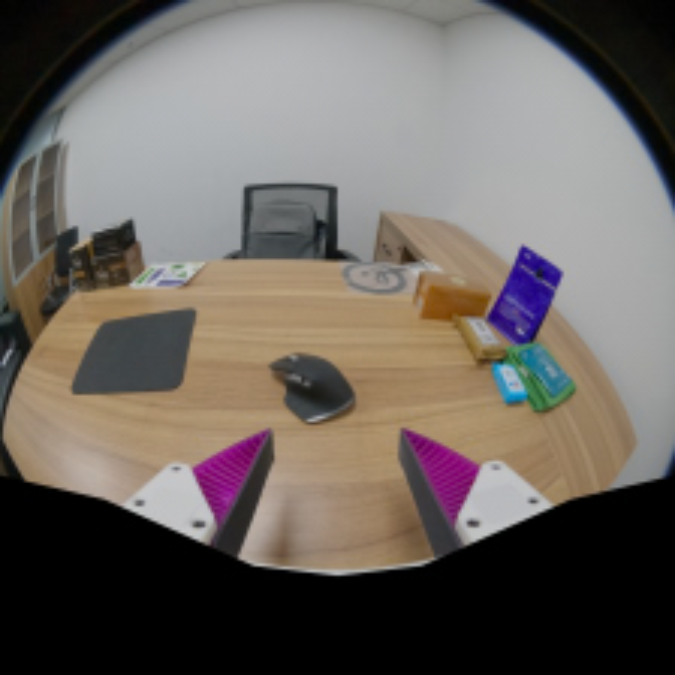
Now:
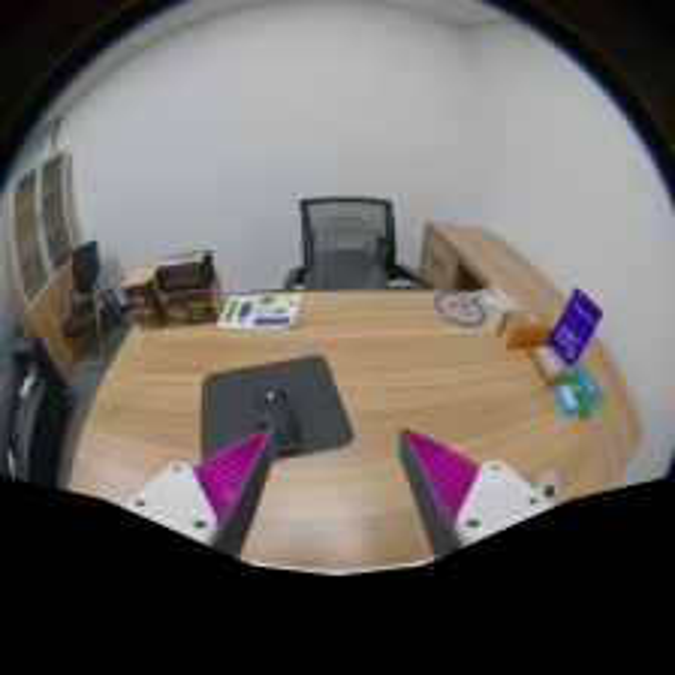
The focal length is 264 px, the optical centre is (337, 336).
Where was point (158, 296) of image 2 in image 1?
[90, 260]
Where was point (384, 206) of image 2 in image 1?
[329, 191]
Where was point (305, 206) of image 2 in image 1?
[249, 191]
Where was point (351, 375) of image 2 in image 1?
[212, 326]
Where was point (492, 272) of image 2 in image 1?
[436, 252]
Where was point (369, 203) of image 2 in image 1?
[313, 188]
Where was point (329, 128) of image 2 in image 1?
[292, 122]
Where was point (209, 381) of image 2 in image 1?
[101, 328]
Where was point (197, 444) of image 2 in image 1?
[72, 375]
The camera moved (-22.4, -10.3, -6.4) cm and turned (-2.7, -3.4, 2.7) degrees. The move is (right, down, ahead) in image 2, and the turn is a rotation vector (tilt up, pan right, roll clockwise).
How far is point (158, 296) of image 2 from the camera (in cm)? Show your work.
Same point in image 1: (90, 260)
Lens distortion: too large to triangulate
Estimated depth ≈ 54.5 cm
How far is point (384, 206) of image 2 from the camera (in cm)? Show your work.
Same point in image 1: (329, 191)
Lens distortion: too large to triangulate
Estimated depth ≈ 110.3 cm
